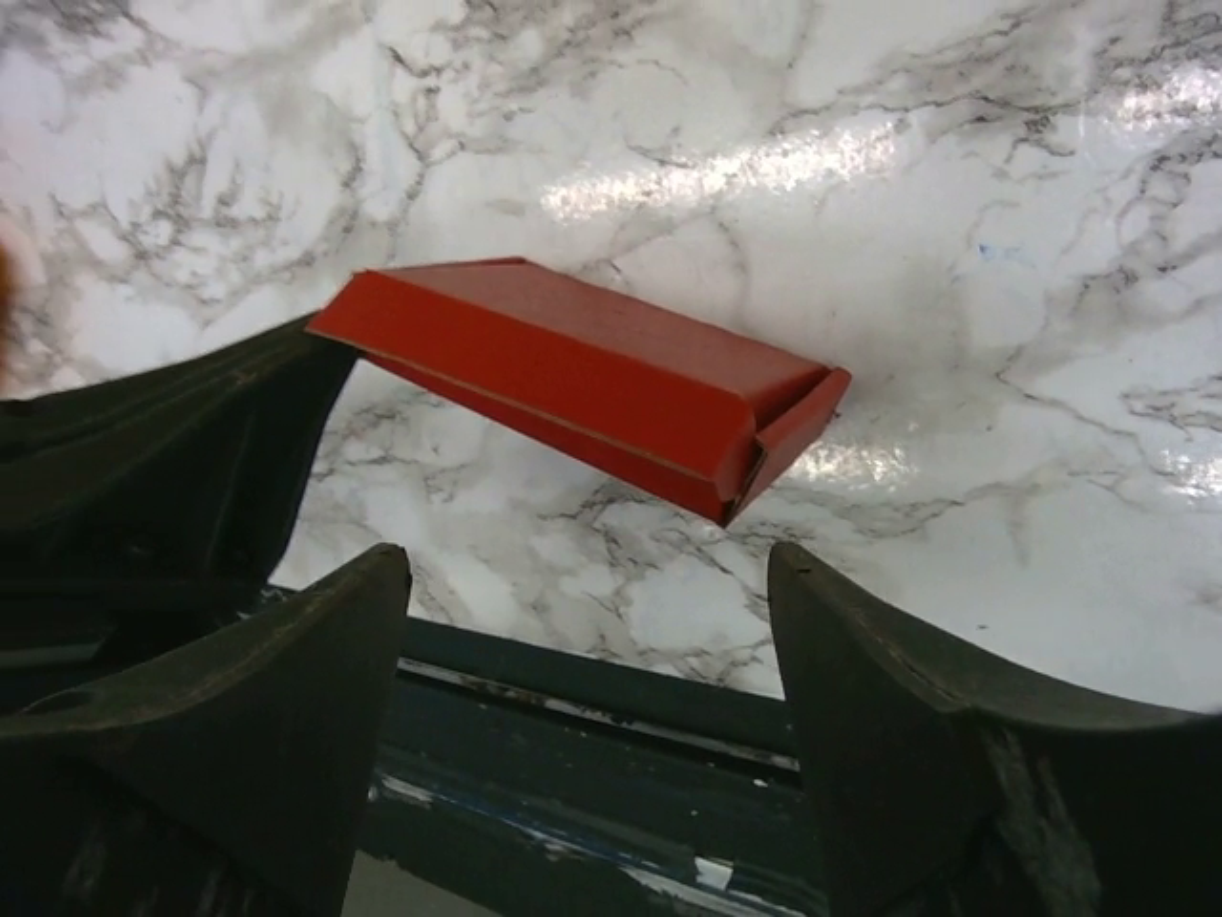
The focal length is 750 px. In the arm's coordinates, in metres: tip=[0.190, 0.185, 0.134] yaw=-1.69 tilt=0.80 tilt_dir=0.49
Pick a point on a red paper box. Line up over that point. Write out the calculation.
Red paper box: at (684, 409)
Going straight down, the gripper lands at: (678, 505)
Offset right in the picture: about 0.007 m
Offset up in the picture: about 0.026 m
Picture right, in the arm's axes = (cos(yaw), sin(yaw)) = (cos(-1.69), sin(-1.69)) = (-0.119, -0.993)
Picture up, in the arm's axes = (-sin(yaw), cos(yaw)) = (0.993, -0.119)
Move = offset right * picture right + offset up * picture up = 0.007 * (-0.119, -0.993) + 0.026 * (0.993, -0.119) = (0.025, -0.010) m
New position = tip + move = (0.190, 0.185) + (0.025, -0.010) = (0.215, 0.175) m
Distance to move = sqrt(0.025^2 + (-0.010)^2) = 0.027 m
Already lined up (within 0.02 m)? 0.027 >= 0.02, so no
